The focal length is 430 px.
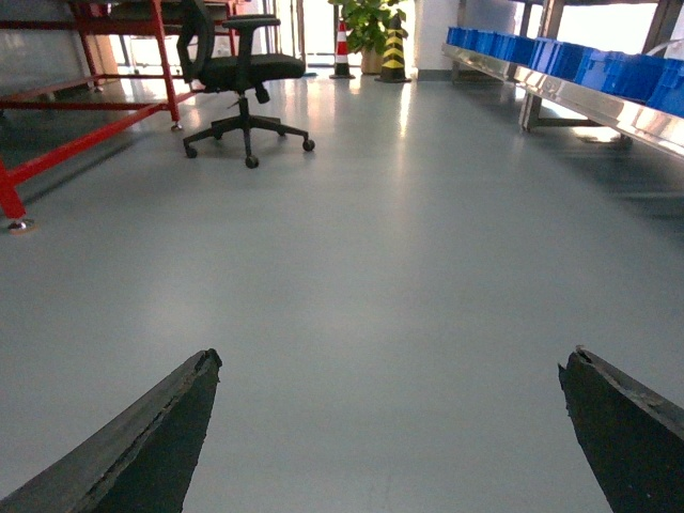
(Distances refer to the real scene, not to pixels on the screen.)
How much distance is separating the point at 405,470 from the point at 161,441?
70.7cm

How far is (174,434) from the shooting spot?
0.269 feet

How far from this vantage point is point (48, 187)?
178.7cm

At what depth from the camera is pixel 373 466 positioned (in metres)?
0.709

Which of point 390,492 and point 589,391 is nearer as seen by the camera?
point 589,391

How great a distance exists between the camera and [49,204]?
163.3cm

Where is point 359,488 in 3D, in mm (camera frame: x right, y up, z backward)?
(18, -354, -677)

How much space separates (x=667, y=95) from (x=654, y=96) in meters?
0.057

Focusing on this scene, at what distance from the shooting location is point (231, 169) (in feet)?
6.511

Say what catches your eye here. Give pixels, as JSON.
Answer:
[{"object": "striped bollard", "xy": [394, 42]}]

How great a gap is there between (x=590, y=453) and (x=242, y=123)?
2.263 meters

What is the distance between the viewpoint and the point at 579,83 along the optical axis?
5.887ft

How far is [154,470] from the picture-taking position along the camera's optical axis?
7.7cm

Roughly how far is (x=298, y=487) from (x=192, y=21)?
188.9 cm

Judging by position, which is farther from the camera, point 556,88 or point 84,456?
point 556,88

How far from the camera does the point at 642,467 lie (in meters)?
0.075

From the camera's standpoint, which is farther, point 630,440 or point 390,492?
point 390,492

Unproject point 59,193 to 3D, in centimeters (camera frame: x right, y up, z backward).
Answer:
(-117.7, 29.7, -172.9)
